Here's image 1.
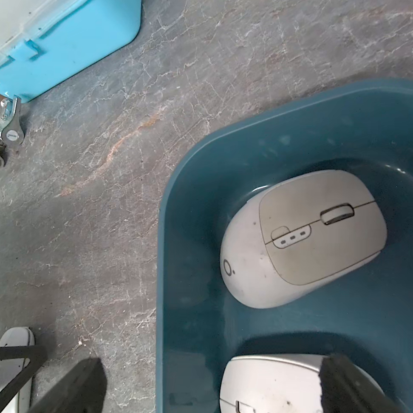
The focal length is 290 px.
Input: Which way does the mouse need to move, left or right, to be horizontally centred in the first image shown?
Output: left
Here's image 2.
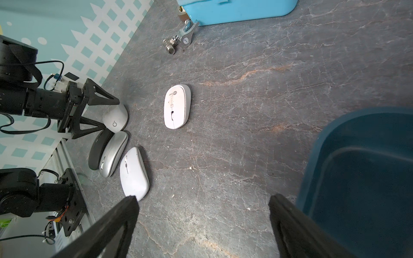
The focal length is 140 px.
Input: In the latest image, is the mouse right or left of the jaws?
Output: left
